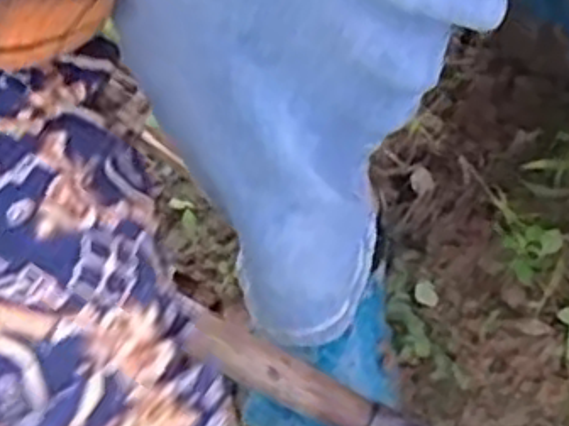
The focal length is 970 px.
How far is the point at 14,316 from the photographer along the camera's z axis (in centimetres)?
30.9

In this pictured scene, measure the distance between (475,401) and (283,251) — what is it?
0.738ft

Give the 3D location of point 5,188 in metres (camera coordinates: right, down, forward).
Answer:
(-0.086, -0.008, 0.302)

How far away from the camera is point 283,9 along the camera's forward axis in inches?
9.87

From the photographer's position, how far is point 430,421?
563 mm

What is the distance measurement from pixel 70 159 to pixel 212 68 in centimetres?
7.1

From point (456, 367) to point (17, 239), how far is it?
0.341 meters

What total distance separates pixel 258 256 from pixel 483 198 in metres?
0.295

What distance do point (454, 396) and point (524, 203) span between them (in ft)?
0.515

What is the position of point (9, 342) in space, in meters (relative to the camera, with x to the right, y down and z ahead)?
(-0.087, 0.041, 0.308)

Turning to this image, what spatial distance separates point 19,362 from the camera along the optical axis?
310mm

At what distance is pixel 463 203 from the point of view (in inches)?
26.69

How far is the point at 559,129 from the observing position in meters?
0.670

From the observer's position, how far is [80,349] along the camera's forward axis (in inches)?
12.38

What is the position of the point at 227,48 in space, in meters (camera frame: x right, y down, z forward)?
(-0.015, -0.045, 0.264)

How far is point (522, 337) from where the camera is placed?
1.947 ft

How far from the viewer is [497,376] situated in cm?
57.8
